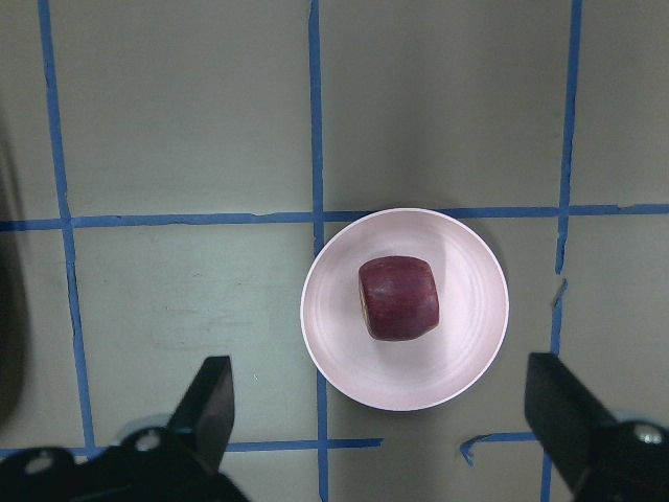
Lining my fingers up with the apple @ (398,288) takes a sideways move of 29 mm right.
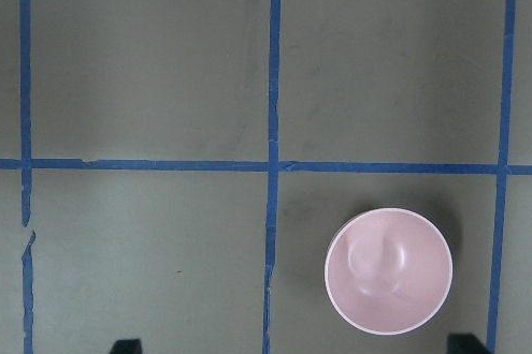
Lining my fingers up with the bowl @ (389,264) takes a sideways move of 122 mm right.
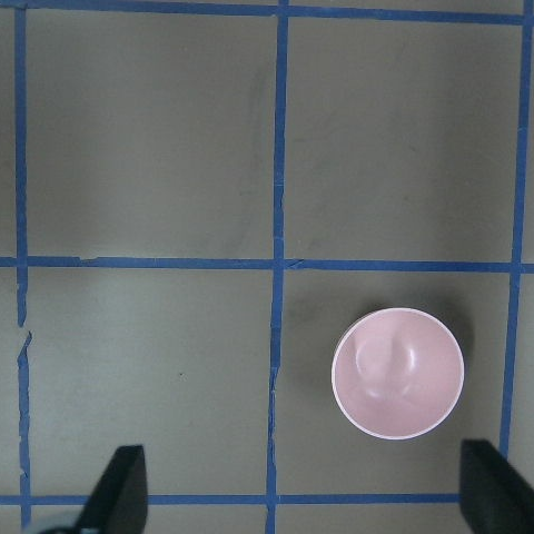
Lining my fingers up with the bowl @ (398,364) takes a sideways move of 120 mm right.
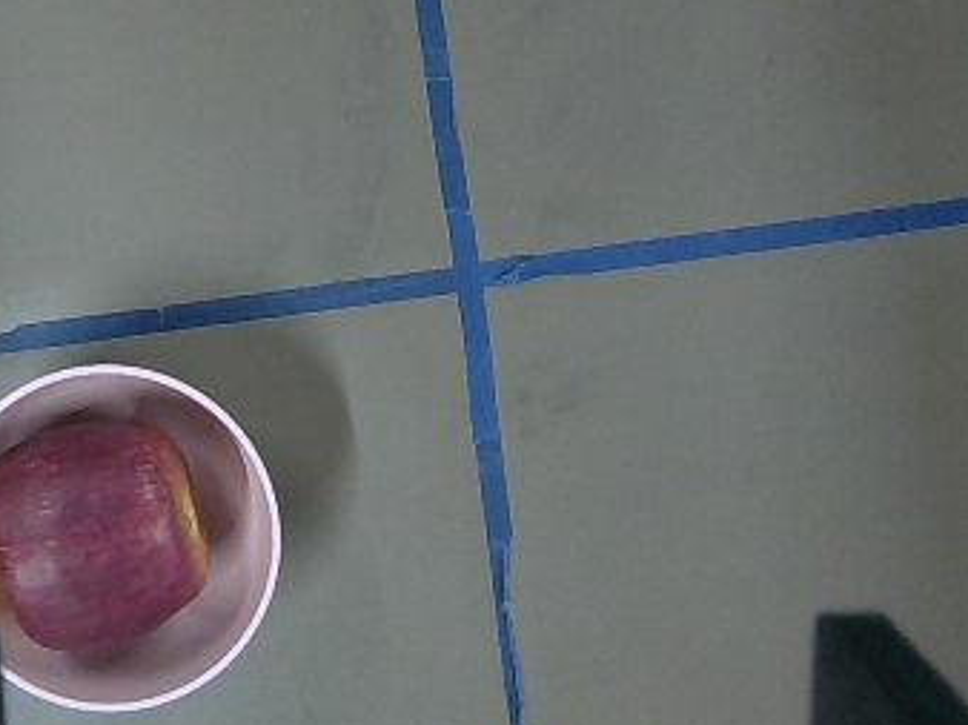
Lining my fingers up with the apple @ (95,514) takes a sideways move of 88 mm left.
